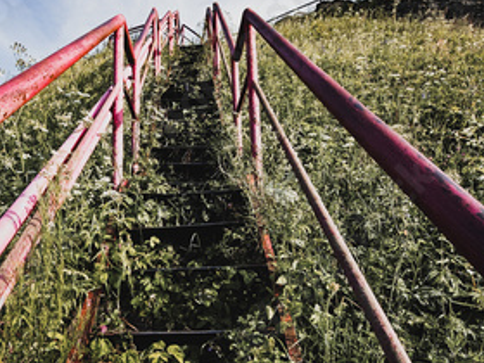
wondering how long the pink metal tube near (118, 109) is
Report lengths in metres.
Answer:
0.93
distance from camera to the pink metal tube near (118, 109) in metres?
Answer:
2.86
